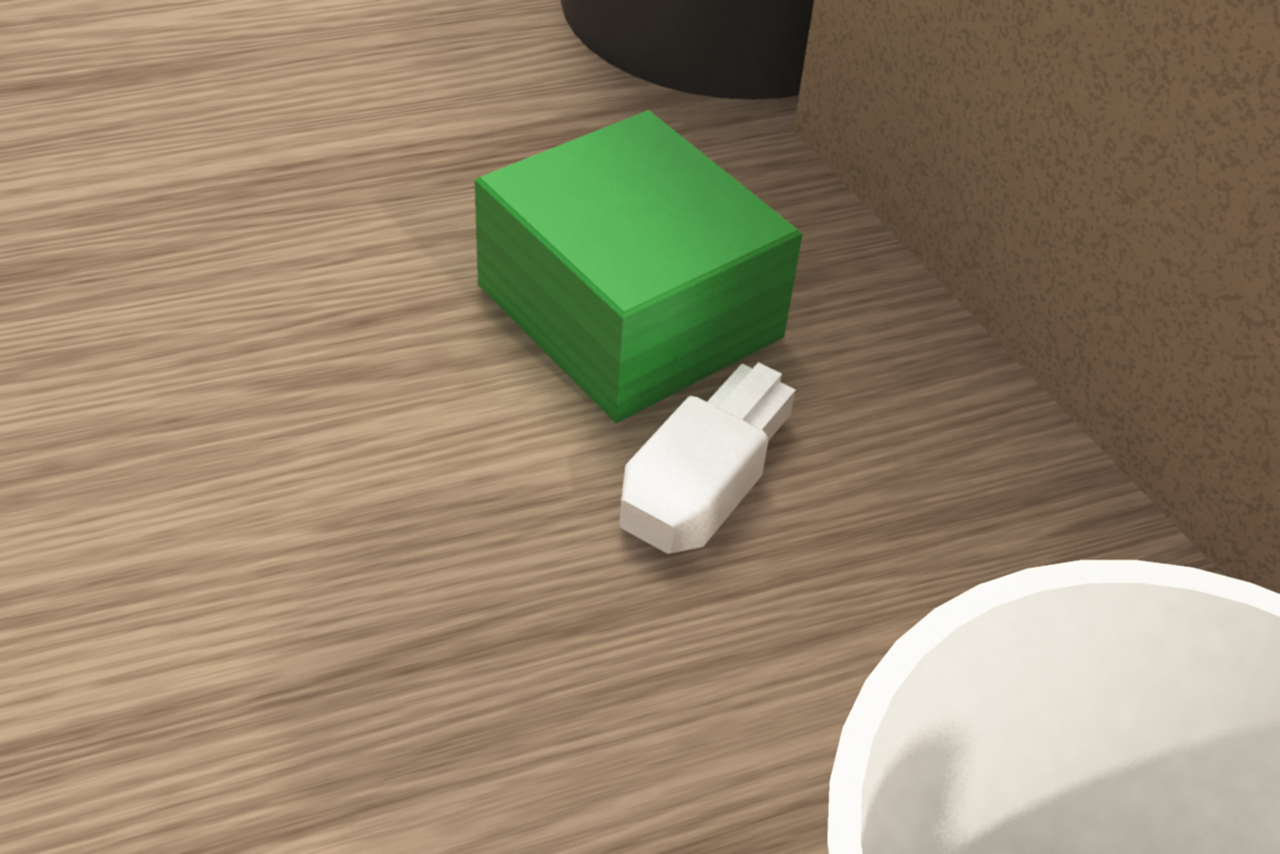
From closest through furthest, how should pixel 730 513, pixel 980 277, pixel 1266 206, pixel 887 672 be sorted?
pixel 887 672, pixel 1266 206, pixel 730 513, pixel 980 277

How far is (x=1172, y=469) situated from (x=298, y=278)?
0.570ft

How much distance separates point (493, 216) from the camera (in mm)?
280

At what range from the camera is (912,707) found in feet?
0.502

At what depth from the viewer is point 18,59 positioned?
0.346 meters

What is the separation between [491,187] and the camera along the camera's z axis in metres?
0.277

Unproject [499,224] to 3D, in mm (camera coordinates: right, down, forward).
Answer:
(-27, -39, 279)

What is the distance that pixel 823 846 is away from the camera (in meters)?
0.219

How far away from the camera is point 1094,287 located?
0.266m

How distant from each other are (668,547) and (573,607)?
19 millimetres

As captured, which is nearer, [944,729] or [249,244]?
[944,729]

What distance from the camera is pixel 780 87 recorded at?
1.150ft

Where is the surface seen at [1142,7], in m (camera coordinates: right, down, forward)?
(0.081, -0.068, 0.235)

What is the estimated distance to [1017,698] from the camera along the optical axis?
16.6 cm

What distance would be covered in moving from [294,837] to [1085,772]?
11.3cm

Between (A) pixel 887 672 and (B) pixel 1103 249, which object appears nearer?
(A) pixel 887 672

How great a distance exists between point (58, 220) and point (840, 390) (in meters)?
0.167

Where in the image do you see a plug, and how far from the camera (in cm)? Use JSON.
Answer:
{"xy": [703, 461], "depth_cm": 25.4}
